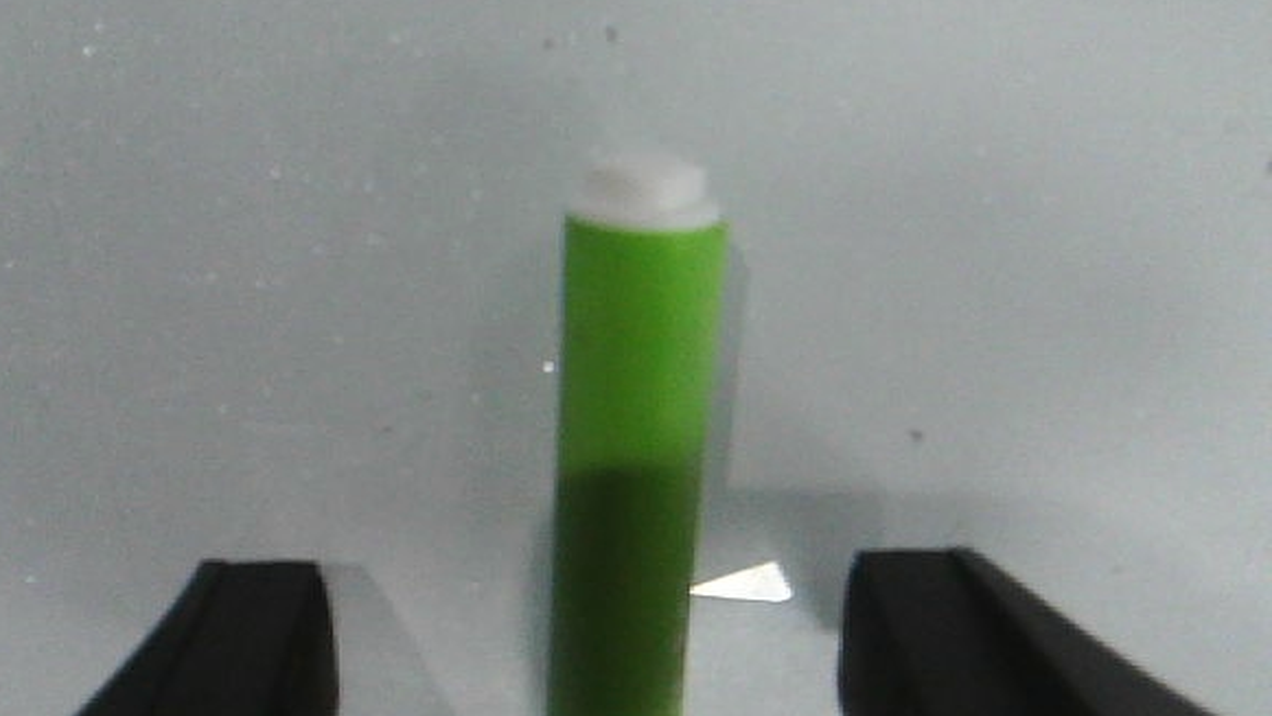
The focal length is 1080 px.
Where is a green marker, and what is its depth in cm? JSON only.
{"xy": [646, 239], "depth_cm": 9.8}
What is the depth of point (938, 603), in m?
0.10
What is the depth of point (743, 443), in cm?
11.9
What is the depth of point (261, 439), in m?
0.12
